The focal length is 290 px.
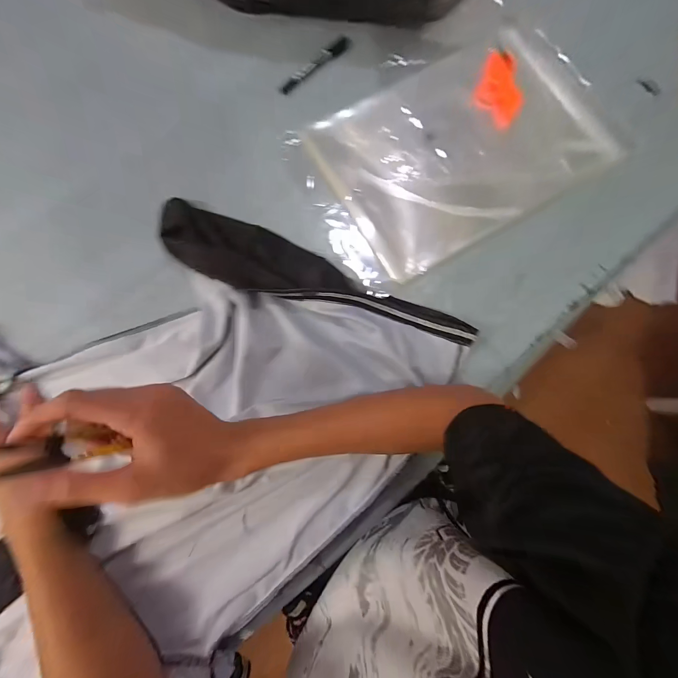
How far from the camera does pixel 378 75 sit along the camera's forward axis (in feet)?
1.417

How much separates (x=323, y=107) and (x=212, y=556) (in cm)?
61.3

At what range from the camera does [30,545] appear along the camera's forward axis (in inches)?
11.05

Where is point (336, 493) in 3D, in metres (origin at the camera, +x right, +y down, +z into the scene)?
(-0.003, 0.177, 0.330)

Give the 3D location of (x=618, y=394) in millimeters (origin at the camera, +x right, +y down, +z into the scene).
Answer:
(1078, 213, 1115)

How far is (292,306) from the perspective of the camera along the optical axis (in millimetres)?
360

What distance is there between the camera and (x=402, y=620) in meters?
0.244

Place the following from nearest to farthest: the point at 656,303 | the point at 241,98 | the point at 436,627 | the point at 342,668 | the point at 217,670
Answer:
the point at 436,627
the point at 342,668
the point at 217,670
the point at 241,98
the point at 656,303

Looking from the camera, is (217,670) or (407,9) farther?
(407,9)

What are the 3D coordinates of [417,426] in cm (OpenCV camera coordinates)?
(7.2, 8.0, 26.6)

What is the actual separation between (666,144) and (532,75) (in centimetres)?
27.9

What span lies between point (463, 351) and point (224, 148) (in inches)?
18.69

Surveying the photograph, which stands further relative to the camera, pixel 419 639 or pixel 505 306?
pixel 505 306

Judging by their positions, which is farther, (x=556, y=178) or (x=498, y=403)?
(x=556, y=178)

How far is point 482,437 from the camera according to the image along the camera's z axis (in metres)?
0.239

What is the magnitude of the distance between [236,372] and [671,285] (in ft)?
5.410

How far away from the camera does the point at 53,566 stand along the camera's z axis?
28.4 centimetres

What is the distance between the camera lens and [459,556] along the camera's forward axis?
0.206m

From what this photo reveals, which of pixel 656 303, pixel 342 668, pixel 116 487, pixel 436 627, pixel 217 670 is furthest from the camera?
pixel 656 303

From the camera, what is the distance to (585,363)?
121.6 cm

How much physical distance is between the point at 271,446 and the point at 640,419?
1431 mm

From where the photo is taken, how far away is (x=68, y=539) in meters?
0.303

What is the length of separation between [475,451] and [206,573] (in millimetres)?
316
